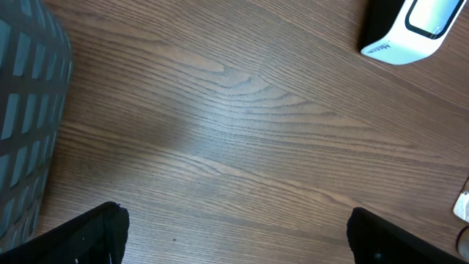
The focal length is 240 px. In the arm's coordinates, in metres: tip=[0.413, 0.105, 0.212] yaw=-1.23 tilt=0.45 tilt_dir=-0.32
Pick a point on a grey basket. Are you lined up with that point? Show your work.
Grey basket: at (34, 42)
Where the gripper would land: (185, 141)
Error right in the picture ≈ -0.103 m
Error up in the picture ≈ 0.083 m
Picture right, in the arm's axes = (cos(yaw), sin(yaw)) = (cos(-1.23), sin(-1.23)) = (0.334, -0.942)
Picture up, in the arm's axes = (-sin(yaw), cos(yaw)) = (0.942, 0.334)
Move = error right · picture right + error up · picture up = -0.103 · (0.334, -0.942) + 0.083 · (0.942, 0.334) = (0.044, 0.125) m
Goal = tip + move = (0.413, 0.105) + (0.044, 0.125) = (0.457, 0.230) m
Distance to move = √(0.044² + 0.125²) = 0.133 m
Lined up (within 0.02 m)? 0.133 ≥ 0.02, so no
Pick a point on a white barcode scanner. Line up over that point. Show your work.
White barcode scanner: at (409, 25)
Where the gripper would land: (185, 141)
Error right in the picture ≈ 0.274 m
Error up in the picture ≈ 0.151 m
Picture right, in the arm's axes = (cos(yaw), sin(yaw)) = (cos(-1.23), sin(-1.23)) = (0.334, -0.942)
Picture up, in the arm's axes = (-sin(yaw), cos(yaw)) = (0.942, 0.334)
Move = error right · picture right + error up · picture up = 0.274 · (0.334, -0.942) + 0.151 · (0.942, 0.334) = (0.234, -0.208) m
Goal = tip + move = (0.413, 0.105) + (0.234, -0.208) = (0.647, -0.103) m
Distance to move = √(0.234² + (-0.208)²) = 0.313 m
Already lined up (within 0.02 m)? 0.313 ≥ 0.02, so no
